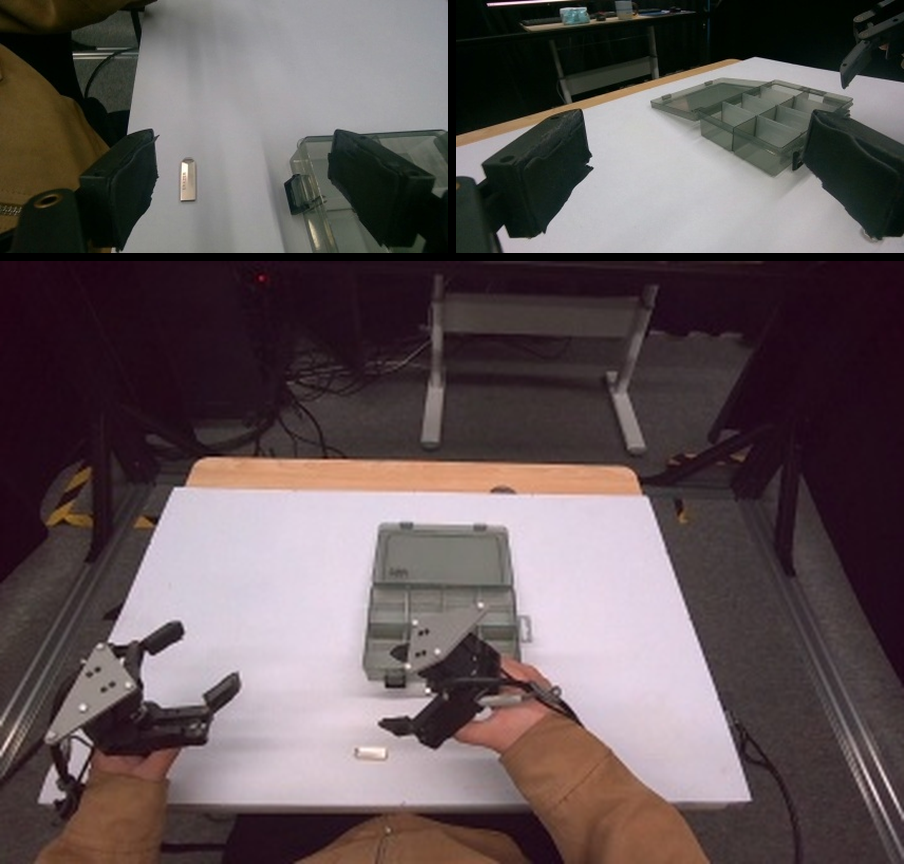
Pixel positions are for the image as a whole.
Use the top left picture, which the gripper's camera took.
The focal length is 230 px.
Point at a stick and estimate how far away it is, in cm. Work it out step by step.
Pixel: (188, 179)
Edge pixels: (187, 157), (187, 201)
Size in the image = 201 − 157 = 44 px
Actual size ≈ 3.8 cm
Depth = focal length × actual size ÷ size in the image = 230 × 3.8 ÷ 44 = 19.9 cm
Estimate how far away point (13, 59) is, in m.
0.225
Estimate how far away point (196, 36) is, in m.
0.297
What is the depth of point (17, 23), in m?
0.271
